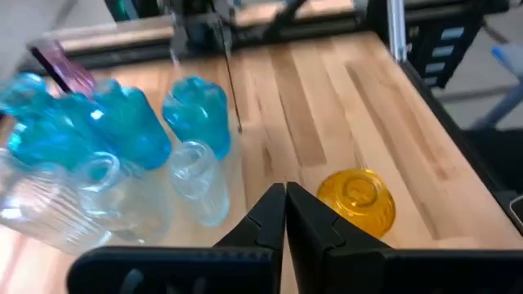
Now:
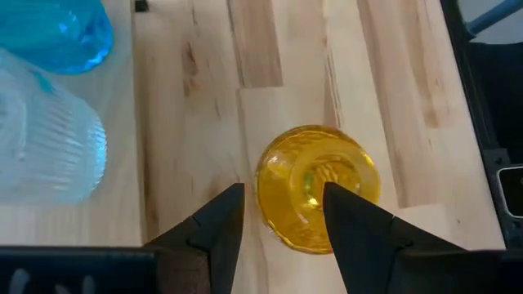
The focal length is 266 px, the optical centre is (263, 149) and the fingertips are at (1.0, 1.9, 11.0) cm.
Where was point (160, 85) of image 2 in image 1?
[250, 171]
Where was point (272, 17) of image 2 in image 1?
[315, 127]
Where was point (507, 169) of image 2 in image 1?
[515, 201]
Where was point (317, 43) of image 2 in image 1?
[346, 137]
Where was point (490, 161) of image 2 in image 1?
[503, 200]
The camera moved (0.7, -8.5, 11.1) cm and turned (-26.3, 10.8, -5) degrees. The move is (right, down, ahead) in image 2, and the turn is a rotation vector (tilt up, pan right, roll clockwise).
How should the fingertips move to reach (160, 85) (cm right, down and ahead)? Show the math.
Match in image 1: (250, 171)
Lens distortion: small
With the camera's turn undone = (250, 171) rotated by (26.3, -10.8, 5) degrees = (199, 39)
Parallax in y = 39 - 85 = -46 px
Pixels from centre = 39 - 149 = -110 px
Depth = (focal length · move down - pixels from centre · move ahead) / parallax = (266 · (-8.5) - (-110) · 11.1) / (-46) = (-2261 - (-1221)) / (-46) = -1040 / (-46) = 22.6 cm
Right of the camera = (x - centre x) · depth / focal length = (160 - 263) · 22.6 / 266 = -8.8 cm
Down from the camera = (y - centre y) · depth / focal length = (85 - 149) · 22.6 / 266 = -5.4 cm
From the fingertips = (right, down, depth) - fingertips = (-8.8, -5.4, 22.6) - (1.0, 1.9, 11.0) = (-9.8, -7.3, 11.6) cm
Between the fingers? no
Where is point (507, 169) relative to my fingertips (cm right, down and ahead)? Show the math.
Match in image 1: (515, 201)
Lens distortion: small
With the camera's turn undone = (515, 201) rotated by (26.3, -10.8, 5) degrees = (434, 95)
Parallax in y = 95 - 169 = -74 px
Pixels from centre = 95 - 149 = -54 px
Depth = (focal length · move down - pixels from centre · move ahead) / parallax = (266 · (-8.5) - (-54) · 11.1) / (-74) = (-2261 - (-599.4)) / (-74) = -1661.6 / (-74) = 22.5 cm
Right of the camera ≈ 21.0 cm
Down from the camera ≈ 1.7 cm
From the fingertips = (right, down, depth) - fingertips = (21.0, 1.7, 22.5) - (1.0, 1.9, 11.0) = (20.0, -0.2, 11.5) cm
Between the fingers? no
